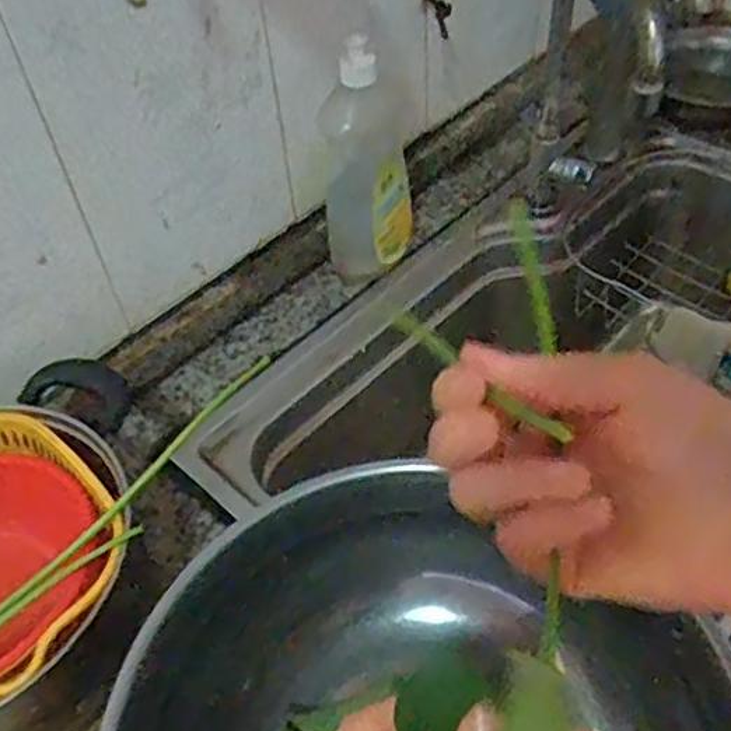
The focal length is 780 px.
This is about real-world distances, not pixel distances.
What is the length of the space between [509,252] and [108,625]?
1.793 feet

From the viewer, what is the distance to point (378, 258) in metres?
0.783

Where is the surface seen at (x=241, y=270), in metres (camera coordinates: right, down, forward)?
(-0.122, -0.093, 0.770)

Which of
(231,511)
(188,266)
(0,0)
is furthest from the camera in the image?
(188,266)

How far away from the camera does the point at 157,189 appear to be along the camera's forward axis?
0.653 metres

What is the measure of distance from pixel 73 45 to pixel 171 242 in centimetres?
19.4

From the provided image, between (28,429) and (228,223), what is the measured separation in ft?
0.888

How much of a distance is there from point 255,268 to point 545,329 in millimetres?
330

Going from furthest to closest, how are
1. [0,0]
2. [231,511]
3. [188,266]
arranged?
[188,266] > [231,511] > [0,0]

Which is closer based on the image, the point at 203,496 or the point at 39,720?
the point at 39,720

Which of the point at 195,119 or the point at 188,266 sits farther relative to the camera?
the point at 188,266

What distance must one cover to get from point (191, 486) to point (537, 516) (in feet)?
1.479

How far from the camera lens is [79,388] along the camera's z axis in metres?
0.597

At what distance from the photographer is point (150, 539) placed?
0.618m

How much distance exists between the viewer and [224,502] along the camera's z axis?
2.054 feet

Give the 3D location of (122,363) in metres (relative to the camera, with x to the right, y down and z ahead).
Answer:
(-0.217, -0.002, 0.696)

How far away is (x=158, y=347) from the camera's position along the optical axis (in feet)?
2.349

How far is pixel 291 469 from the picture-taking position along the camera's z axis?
73.1 centimetres

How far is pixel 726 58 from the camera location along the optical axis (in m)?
1.044

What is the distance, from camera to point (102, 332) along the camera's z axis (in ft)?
2.215

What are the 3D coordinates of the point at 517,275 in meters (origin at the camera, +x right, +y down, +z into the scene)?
(0.166, -0.099, 0.857)

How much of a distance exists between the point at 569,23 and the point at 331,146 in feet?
1.062

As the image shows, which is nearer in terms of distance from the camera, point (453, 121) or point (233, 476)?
point (233, 476)
